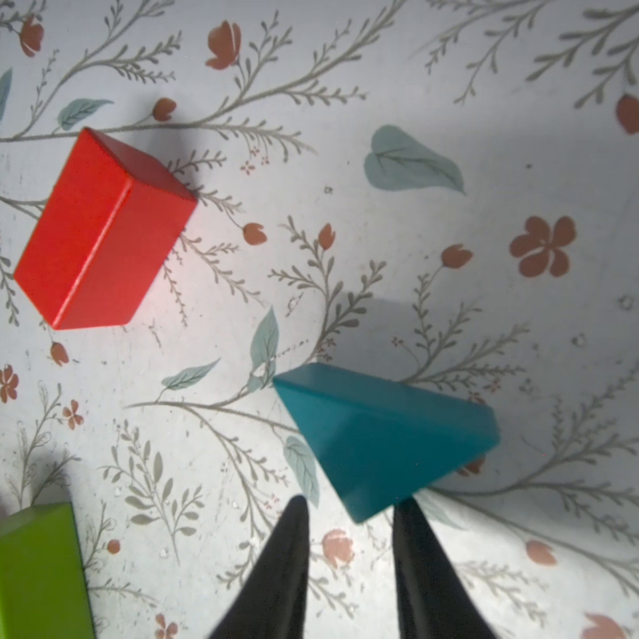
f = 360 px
The teal wedge at column 384, row 441 is located 1.0 inches from the end effector's fingertips.
